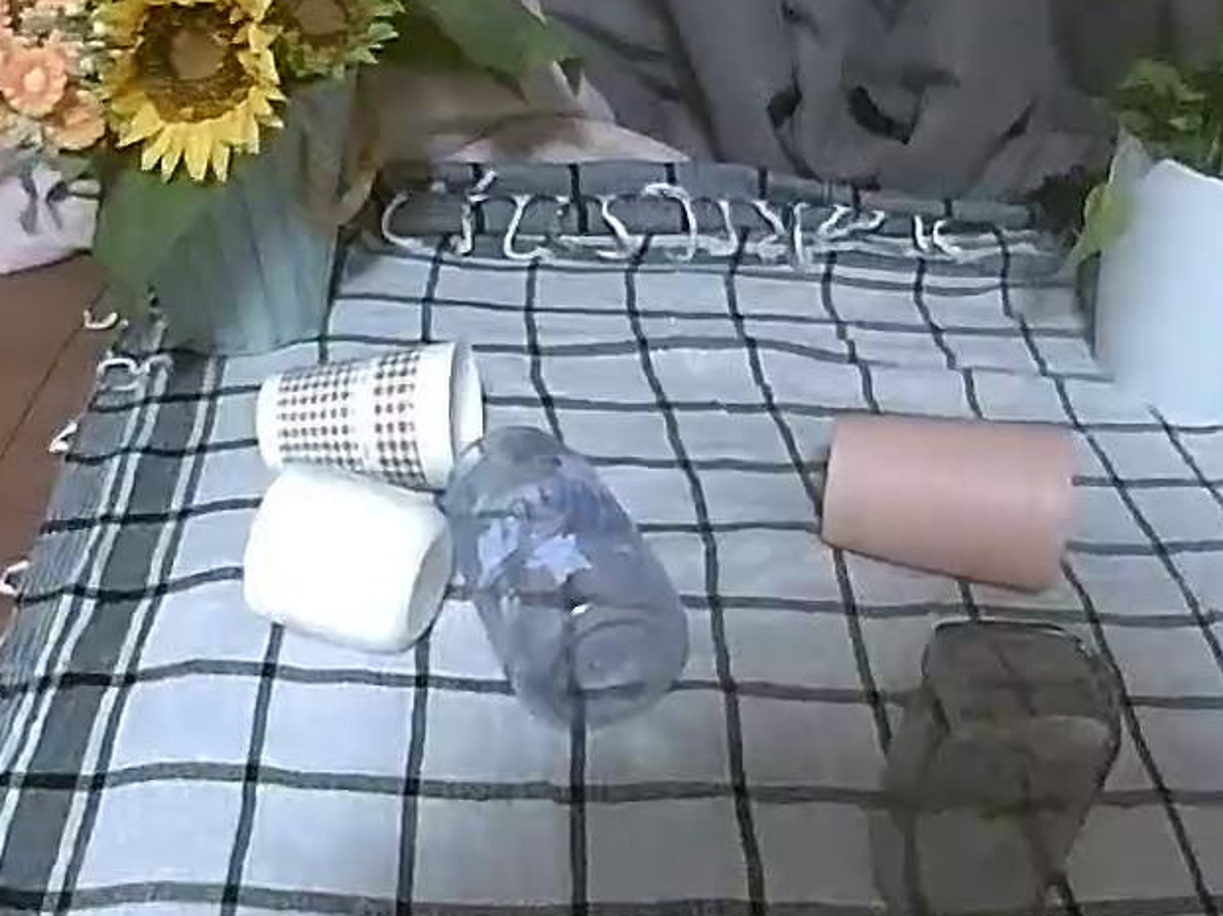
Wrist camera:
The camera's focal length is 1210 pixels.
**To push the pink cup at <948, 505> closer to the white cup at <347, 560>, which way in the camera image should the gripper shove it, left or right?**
left

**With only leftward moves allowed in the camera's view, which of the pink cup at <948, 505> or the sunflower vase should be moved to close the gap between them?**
the pink cup

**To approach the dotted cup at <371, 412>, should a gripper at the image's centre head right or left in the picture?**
left

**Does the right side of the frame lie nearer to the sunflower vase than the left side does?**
no

